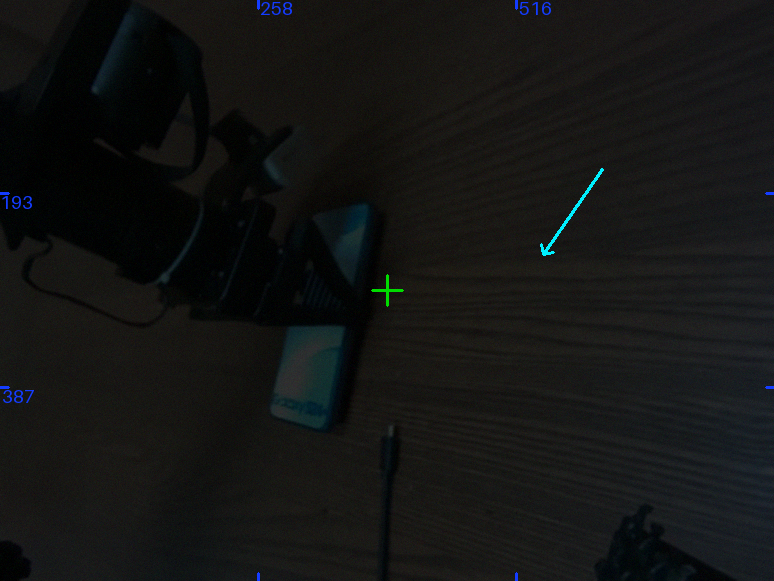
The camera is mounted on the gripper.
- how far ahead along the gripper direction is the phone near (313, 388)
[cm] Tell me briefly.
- About 28.4 centimeters, forward only.
